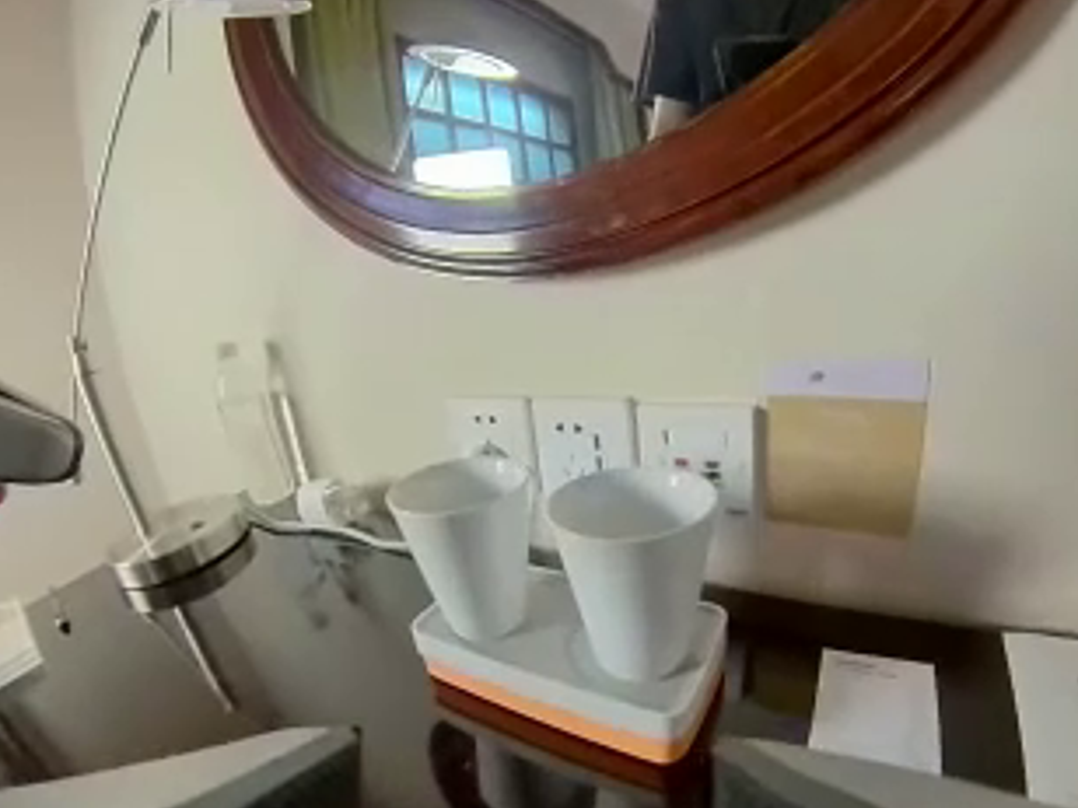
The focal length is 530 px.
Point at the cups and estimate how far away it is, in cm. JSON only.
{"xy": [467, 547], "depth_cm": 27.5}
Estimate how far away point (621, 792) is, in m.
0.24
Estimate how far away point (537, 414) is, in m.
0.44
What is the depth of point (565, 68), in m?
0.31
